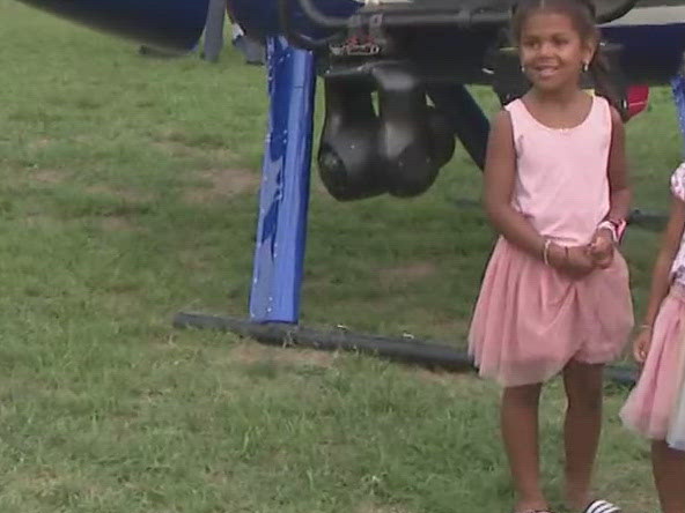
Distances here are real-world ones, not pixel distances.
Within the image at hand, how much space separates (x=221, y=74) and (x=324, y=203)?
379cm

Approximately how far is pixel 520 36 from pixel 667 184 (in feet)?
14.7

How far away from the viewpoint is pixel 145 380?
5303 mm

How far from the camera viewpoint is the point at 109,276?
654cm

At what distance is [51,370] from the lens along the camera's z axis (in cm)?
538

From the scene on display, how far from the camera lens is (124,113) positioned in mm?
10294

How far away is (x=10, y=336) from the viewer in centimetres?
573

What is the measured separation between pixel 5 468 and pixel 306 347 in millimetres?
1358

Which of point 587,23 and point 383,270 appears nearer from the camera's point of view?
point 587,23

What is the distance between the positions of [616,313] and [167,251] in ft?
10.2

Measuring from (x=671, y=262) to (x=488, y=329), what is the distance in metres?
0.49

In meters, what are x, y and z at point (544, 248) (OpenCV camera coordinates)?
(0.47, -0.02, 4.11)

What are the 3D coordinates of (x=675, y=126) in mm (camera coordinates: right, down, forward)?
(1885, -750, 10006)

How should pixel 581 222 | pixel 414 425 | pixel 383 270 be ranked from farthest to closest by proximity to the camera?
pixel 383 270 > pixel 414 425 > pixel 581 222

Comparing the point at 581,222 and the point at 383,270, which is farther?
the point at 383,270

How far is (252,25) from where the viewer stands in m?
6.13

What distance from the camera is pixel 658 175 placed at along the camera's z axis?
865 centimetres

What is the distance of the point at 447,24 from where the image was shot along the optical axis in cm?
552

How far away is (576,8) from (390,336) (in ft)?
6.17

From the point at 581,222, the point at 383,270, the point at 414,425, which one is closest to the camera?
the point at 581,222

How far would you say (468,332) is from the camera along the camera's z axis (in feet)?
20.0

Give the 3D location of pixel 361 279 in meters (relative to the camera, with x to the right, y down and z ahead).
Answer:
(0.07, 0.09, 6.70)

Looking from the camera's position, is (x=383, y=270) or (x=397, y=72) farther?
(x=383, y=270)
